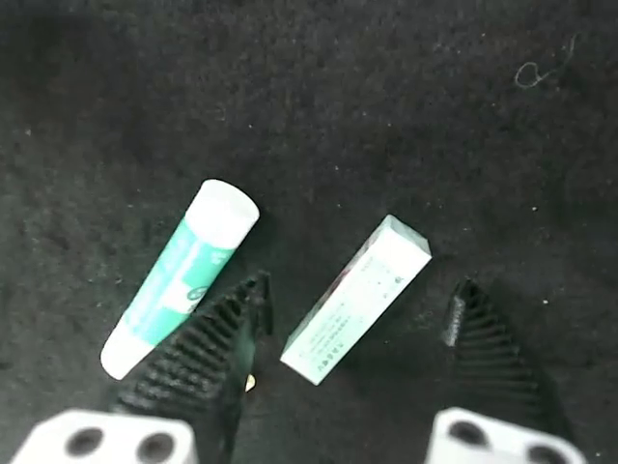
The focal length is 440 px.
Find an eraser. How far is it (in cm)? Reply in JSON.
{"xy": [356, 299], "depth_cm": 13.7}
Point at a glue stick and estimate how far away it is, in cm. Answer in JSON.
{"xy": [179, 275], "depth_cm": 14.7}
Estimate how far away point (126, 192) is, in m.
0.160
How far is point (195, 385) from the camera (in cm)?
9.0
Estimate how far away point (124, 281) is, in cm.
17.4
